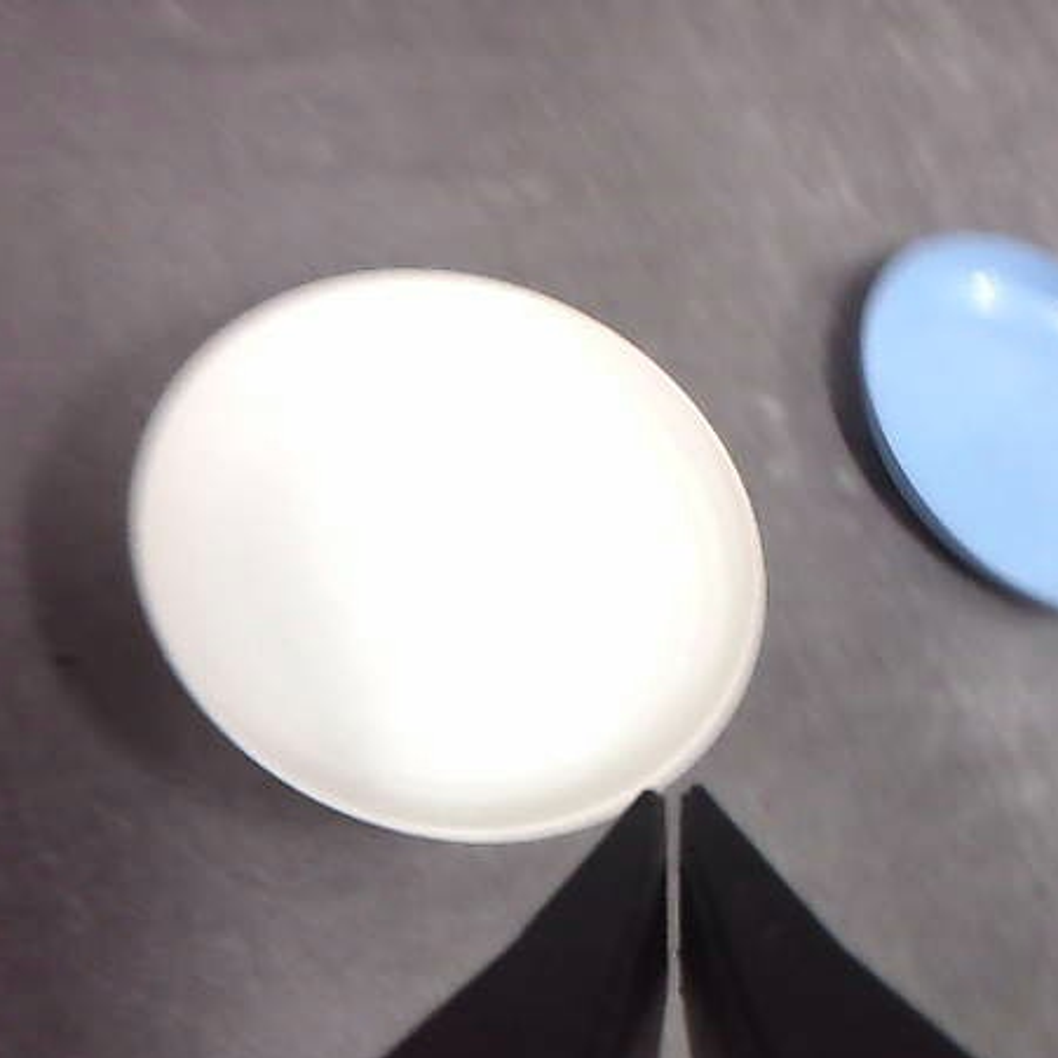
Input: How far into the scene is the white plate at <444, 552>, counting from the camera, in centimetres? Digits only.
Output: 36.2
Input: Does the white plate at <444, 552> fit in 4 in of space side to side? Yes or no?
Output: no
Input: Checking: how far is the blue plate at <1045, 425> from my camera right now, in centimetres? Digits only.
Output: 51.3
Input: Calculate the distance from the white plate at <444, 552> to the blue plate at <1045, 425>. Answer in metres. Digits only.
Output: 0.304
